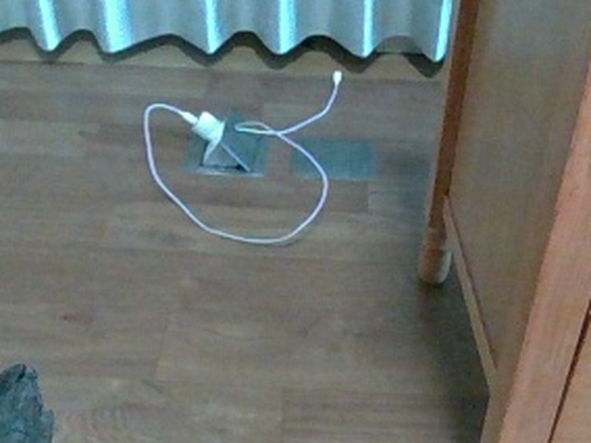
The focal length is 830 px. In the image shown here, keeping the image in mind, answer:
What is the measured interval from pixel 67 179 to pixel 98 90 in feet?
0.994

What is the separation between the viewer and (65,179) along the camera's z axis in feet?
3.825

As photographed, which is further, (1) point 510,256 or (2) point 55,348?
(2) point 55,348

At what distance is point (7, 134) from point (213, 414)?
669 millimetres

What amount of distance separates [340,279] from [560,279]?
1.653 feet

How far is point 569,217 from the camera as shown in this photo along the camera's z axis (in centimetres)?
48.7

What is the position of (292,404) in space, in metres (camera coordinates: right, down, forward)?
(-0.003, 0.183, 0.829)

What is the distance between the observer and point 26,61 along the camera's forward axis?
1.520 m

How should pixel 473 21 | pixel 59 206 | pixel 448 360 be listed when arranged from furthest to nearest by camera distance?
pixel 59 206
pixel 448 360
pixel 473 21

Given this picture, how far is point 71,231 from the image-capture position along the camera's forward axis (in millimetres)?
1060

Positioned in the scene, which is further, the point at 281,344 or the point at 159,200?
the point at 159,200

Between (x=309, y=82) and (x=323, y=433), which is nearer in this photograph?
(x=323, y=433)

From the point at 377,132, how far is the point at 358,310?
455mm

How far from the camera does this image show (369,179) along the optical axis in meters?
1.203

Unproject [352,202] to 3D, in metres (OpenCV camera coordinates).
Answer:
(0.079, -0.026, 1.151)

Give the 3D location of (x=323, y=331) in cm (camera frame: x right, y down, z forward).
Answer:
(3.1, 12.3, 92.3)

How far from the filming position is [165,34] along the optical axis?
151.6cm

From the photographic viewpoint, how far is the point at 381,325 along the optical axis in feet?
3.074

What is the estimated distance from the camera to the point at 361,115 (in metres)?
1.385

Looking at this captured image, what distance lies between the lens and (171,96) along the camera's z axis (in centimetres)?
141.6

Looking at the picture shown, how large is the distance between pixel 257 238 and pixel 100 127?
38.8cm

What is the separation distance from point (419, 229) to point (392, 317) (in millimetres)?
186

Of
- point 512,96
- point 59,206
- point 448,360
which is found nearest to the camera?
point 512,96
